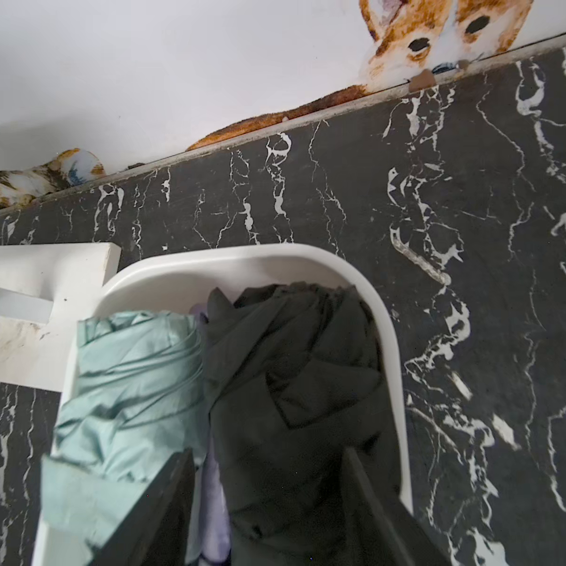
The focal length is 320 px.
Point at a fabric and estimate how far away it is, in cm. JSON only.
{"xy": [132, 417], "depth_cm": 13.3}
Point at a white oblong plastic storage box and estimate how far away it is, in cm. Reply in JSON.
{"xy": [170, 281], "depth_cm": 18.0}
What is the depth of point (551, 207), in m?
0.24
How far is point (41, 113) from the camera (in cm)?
33.6
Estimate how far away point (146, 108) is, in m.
0.34
